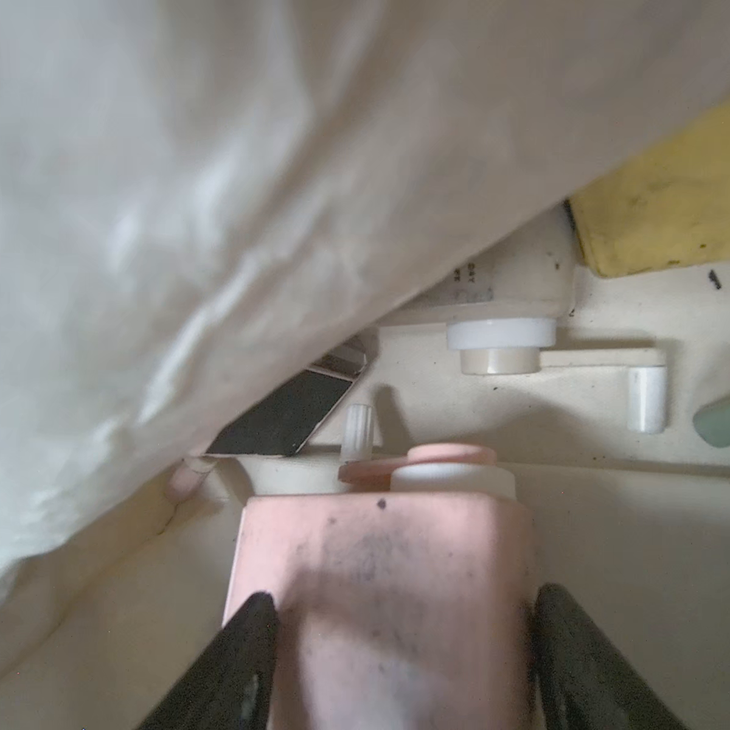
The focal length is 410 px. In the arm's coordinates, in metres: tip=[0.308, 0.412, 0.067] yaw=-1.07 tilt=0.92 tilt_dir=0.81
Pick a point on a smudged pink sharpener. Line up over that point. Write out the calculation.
Smudged pink sharpener: at (384, 555)
Where the gripper would land: (359, 602)
Gap right in the image ~ 0.010 m
Gap up in the image ~ 0.009 m
Image right, in the arm's axes = (cos(yaw), sin(yaw)) = (cos(-1.07), sin(-1.07)) = (0.480, -0.877)
Image up, in the arm's axes = (-sin(yaw), cos(yaw)) = (0.877, 0.480)
Move = gap right * image right + gap up * image up = 0.010 * (0.480, -0.877) + 0.009 * (0.877, 0.480) = (0.013, -0.004) m
Target = tip + move = (0.308, 0.412) + (0.013, -0.004) = (0.321, 0.408) m
Length of the move = sqrt(0.013**2 + (-0.004)**2) = 0.014 m
Lined up before moving (within 0.02 m)? 0.014 < 0.02, so yes
